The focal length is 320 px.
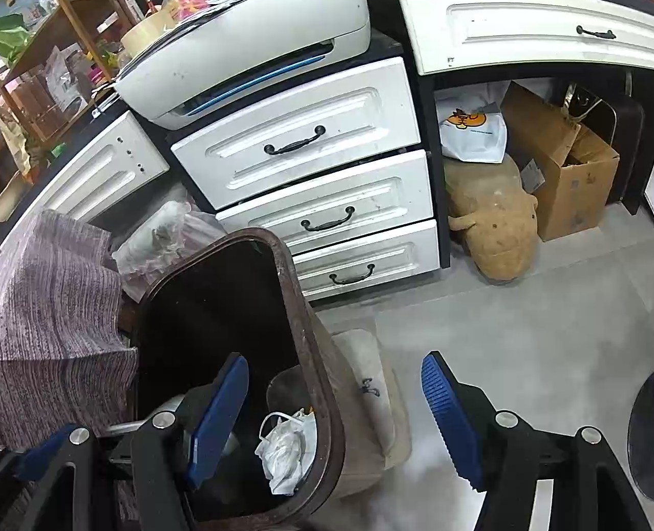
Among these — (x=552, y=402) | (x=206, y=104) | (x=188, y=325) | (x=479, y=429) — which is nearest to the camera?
(x=479, y=429)

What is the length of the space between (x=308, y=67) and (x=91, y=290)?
40.8 centimetres

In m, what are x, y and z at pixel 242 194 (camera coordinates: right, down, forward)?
(-0.163, -0.137, 0.586)

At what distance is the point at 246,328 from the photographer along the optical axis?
0.440 metres

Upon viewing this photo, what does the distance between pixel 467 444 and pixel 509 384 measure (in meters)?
0.669

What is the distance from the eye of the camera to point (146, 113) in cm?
41.7

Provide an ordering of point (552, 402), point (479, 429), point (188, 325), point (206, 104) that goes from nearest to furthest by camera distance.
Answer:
point (479, 429) → point (188, 325) → point (206, 104) → point (552, 402)

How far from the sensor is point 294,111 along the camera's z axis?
0.468 metres

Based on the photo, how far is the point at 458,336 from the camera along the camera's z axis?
69.8 centimetres

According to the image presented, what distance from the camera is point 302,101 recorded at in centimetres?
44.9

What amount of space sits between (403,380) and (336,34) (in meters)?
0.692

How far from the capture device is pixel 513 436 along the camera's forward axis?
61 millimetres

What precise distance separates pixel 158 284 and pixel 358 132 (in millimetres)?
389

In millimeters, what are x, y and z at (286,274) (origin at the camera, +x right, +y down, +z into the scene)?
(-36, 8, 277)

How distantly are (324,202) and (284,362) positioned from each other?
0.306 m

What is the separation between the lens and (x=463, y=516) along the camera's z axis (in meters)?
0.440

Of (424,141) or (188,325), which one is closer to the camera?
(188,325)

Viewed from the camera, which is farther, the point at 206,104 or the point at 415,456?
the point at 415,456

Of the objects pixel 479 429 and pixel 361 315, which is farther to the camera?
pixel 361 315

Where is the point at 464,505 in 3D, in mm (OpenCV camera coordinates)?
(275, 483, 455)

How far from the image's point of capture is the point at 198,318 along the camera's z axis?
39.3 cm

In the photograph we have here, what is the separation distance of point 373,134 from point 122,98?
43.2 centimetres

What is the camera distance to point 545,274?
2.310 ft
